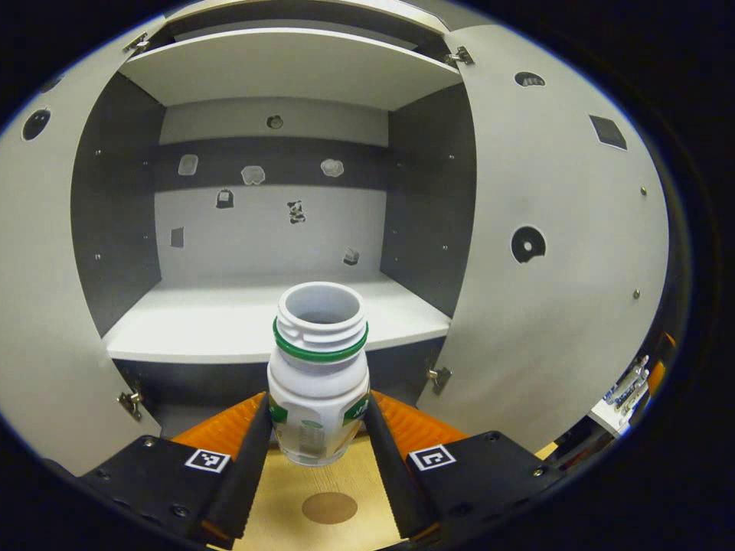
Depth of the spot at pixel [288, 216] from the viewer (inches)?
18.3 inches.
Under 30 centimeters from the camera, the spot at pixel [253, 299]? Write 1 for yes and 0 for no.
0
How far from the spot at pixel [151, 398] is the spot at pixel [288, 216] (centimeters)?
48.0 centimeters.
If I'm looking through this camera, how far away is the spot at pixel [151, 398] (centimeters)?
23.6 centimeters.
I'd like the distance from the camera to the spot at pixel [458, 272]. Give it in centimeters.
33.6 centimeters.
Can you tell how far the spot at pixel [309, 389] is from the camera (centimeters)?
8.7 centimeters.
